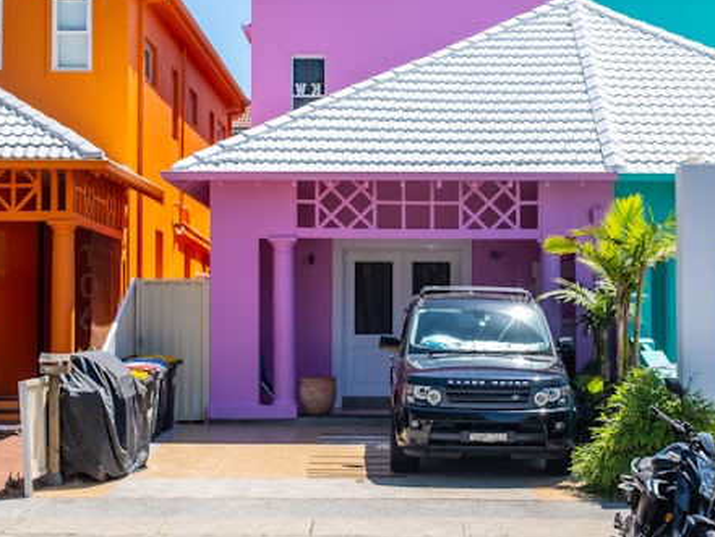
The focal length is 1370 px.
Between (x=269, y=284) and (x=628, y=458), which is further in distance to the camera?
(x=269, y=284)

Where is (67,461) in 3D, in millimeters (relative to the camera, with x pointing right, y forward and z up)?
(-2890, 14035, -1934)

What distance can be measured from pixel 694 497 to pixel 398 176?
10.3 meters

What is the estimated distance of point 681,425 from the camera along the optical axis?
912cm

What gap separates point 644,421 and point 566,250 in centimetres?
331

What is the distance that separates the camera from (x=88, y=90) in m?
21.7

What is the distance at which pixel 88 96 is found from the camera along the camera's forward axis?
2169 centimetres

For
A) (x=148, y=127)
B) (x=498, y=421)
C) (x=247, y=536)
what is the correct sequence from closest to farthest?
1. (x=247, y=536)
2. (x=498, y=421)
3. (x=148, y=127)

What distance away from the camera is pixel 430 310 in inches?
624

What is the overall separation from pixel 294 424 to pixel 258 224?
2.77m

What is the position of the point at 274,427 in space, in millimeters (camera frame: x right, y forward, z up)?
(-1094, 18486, -2124)

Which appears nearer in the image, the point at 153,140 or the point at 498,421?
the point at 498,421

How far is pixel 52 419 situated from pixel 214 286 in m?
5.41

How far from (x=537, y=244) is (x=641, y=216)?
17.1ft

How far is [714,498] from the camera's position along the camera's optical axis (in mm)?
8642

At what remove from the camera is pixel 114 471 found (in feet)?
46.7

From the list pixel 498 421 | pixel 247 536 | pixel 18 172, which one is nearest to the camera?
pixel 247 536

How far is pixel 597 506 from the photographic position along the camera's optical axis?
495 inches

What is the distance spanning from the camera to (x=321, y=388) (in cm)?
1935

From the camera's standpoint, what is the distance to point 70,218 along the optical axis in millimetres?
18650

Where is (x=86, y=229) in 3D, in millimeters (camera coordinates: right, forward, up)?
(-3996, 20832, 574)

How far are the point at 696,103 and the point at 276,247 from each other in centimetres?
675

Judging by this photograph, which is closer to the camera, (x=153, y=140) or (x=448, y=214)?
(x=448, y=214)
